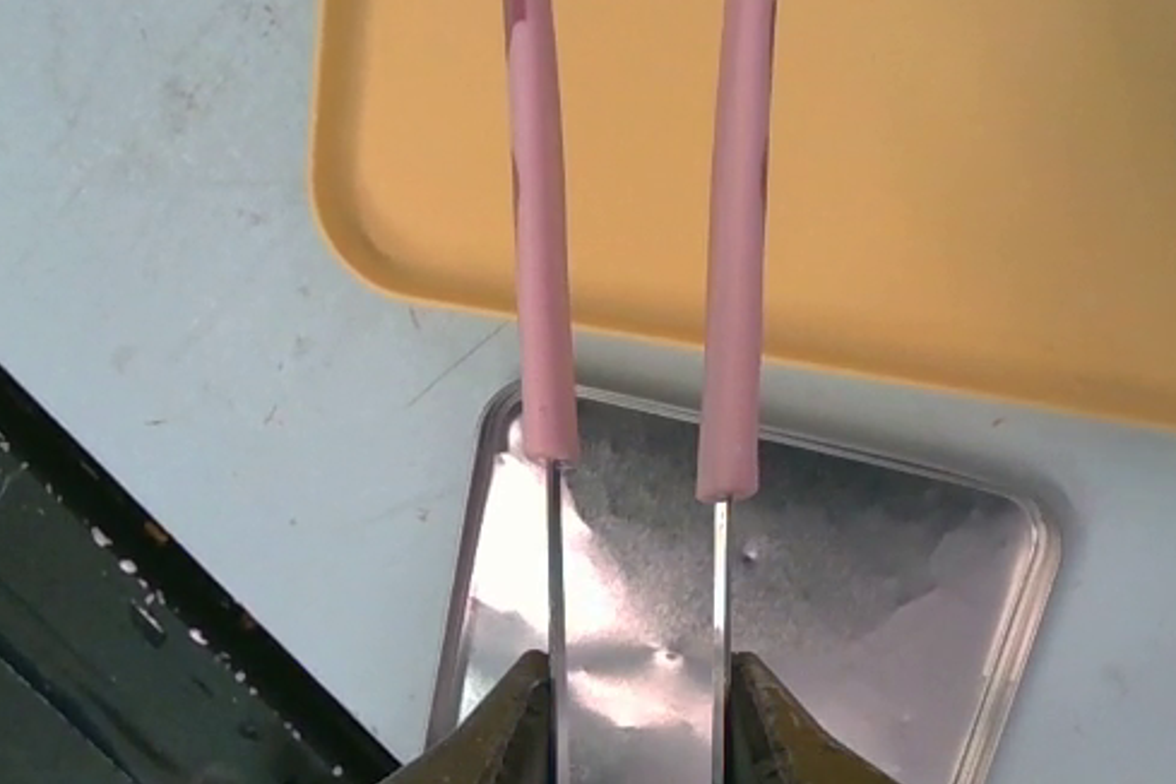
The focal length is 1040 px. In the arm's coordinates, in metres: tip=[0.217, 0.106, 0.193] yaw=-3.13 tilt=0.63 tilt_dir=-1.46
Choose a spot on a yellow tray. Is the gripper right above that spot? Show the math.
Yellow tray: at (1097, 147)
Going straight down, the gripper lands at: (691, 454)
Offset right in the image ≈ 0.117 m
Offset up in the image ≈ 0.089 m
Image right, in the arm's axes = (cos(yaw), sin(yaw)) = (cos(-3.13), sin(-3.13)) = (-1.000, -0.012)
Image up, in the arm's axes = (-sin(yaw), cos(yaw)) = (0.012, -1.000)
Move = offset right × image right + offset up × image up = 0.117 × (-1.000, -0.012) + 0.089 × (0.012, -1.000) = (-0.116, -0.090) m
Goal = tip + move = (0.217, 0.106) + (-0.116, -0.090) = (0.101, 0.016) m
Length of the move = √((-0.116)² + (-0.090)²) = 0.147 m
Lined up (within 0.02 m)? 0.147 ≥ 0.02, so no
